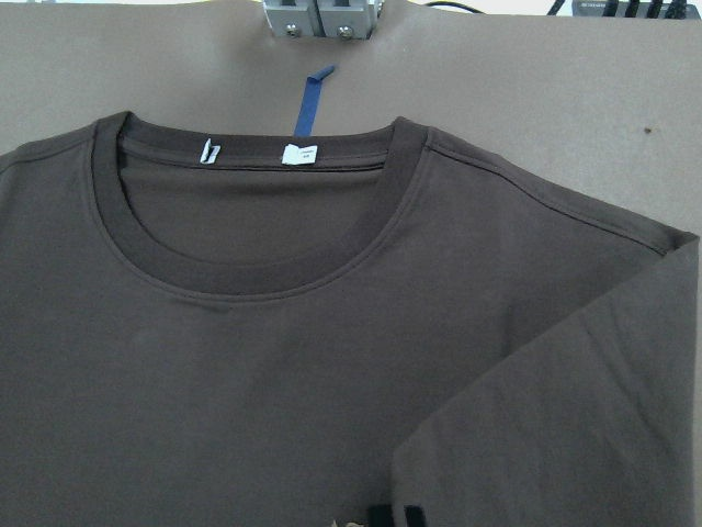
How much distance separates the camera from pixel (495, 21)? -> 0.307 m.
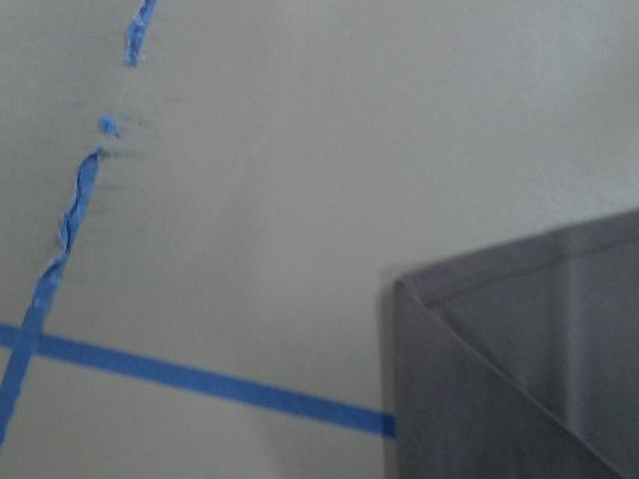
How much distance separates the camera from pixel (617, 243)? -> 0.296 m.
